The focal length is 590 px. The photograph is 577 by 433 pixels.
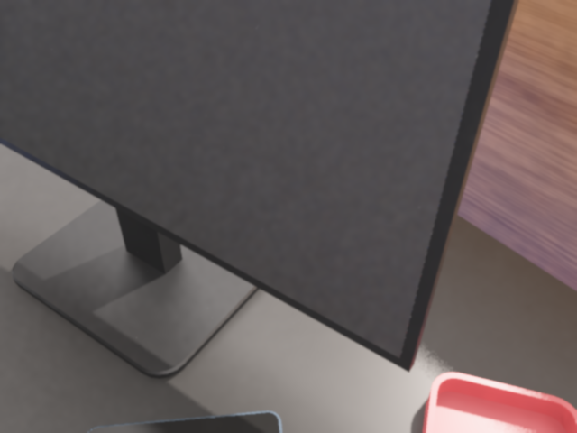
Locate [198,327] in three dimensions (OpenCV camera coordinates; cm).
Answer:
(-8.2, 10.2, 53.7)

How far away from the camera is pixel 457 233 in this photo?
2.115ft

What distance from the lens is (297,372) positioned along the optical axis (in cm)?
51.6

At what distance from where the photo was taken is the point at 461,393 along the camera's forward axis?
500 millimetres

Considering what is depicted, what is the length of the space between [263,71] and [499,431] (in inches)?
13.60

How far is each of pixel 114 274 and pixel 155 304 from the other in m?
0.059

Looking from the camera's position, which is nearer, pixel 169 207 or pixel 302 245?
pixel 302 245

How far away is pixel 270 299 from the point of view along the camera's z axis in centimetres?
57.5

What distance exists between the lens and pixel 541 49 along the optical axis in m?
0.731

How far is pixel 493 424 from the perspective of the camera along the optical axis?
480mm

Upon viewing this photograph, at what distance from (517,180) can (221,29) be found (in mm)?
635

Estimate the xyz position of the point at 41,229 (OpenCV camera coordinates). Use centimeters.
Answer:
(-26.9, 1.4, 64.0)

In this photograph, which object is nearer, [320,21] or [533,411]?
[320,21]

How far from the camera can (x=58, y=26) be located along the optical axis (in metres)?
0.428

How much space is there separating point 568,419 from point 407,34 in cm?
36.0

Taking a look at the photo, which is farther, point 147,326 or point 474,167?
point 474,167

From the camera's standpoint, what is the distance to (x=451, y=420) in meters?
0.482
